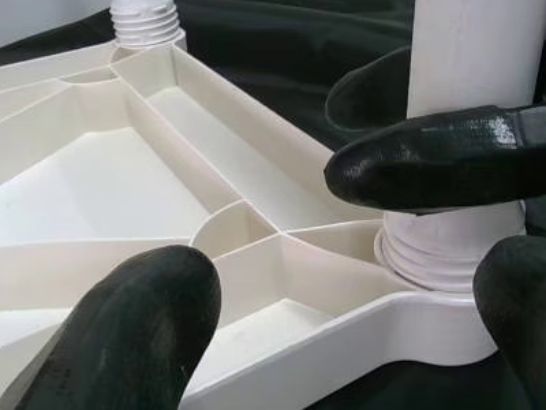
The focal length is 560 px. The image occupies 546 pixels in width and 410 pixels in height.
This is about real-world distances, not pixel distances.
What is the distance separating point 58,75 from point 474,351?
267mm

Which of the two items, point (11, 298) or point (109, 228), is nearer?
point (11, 298)

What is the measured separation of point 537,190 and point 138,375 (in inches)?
3.55

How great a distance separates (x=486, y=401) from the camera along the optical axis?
0.448ft

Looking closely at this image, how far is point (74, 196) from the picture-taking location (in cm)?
23.7

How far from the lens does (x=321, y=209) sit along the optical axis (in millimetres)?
211

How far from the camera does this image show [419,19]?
0.124 m

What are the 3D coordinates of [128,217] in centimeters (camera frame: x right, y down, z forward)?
(-5.6, 0.6, 22.0)

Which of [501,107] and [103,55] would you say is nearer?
[501,107]

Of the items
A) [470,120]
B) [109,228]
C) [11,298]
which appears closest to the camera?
[470,120]

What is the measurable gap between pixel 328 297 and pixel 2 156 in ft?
0.550

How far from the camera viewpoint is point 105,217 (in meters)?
0.221

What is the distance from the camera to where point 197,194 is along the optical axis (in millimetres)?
224

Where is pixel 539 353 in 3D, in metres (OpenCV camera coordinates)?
(0.036, 0.020, 0.072)

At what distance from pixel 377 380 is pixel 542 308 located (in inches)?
3.16

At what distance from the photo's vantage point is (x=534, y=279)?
76 mm

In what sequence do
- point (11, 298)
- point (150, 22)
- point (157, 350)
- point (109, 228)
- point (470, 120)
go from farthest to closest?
point (150, 22) > point (109, 228) > point (11, 298) > point (470, 120) > point (157, 350)

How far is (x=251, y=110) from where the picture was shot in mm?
253

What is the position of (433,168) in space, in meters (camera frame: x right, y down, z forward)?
(0.032, -0.007, 0.110)

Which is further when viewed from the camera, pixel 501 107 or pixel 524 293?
pixel 501 107

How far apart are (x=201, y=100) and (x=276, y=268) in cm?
16.2

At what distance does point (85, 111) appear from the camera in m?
0.285

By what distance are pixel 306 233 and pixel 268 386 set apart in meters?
0.047
